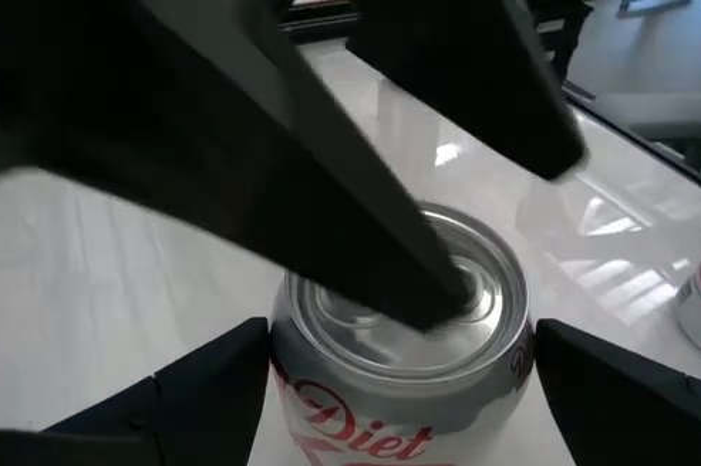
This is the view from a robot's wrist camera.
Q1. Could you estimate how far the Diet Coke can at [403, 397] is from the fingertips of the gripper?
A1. It's 18 millimeters.

